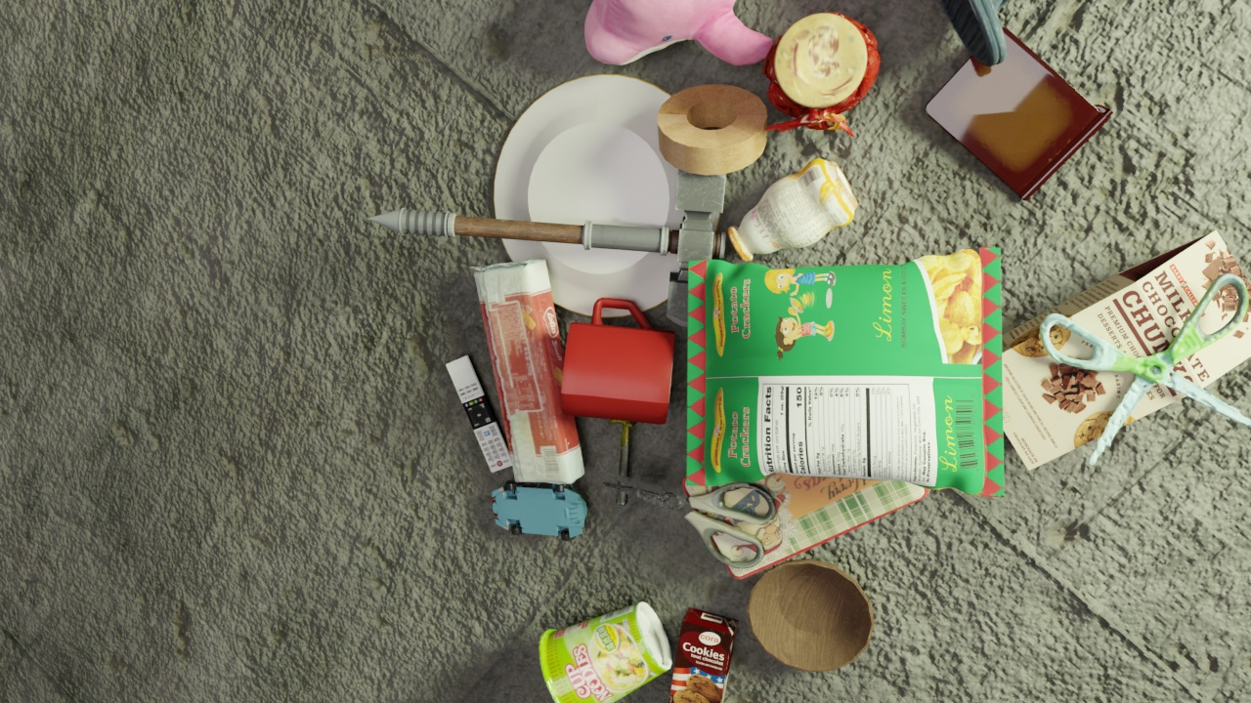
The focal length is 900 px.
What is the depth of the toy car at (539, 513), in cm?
92.7
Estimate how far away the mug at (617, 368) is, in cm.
83.6
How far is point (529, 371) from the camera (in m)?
0.870
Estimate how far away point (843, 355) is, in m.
0.695
